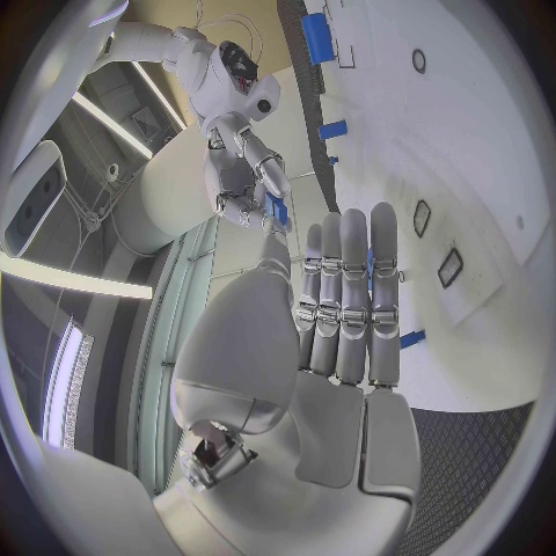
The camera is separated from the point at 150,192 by 102.7 centimeters.
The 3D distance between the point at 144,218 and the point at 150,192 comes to 27.5 centimeters.
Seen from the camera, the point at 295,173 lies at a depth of 128.8 centimeters.
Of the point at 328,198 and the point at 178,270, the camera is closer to the point at 328,198.
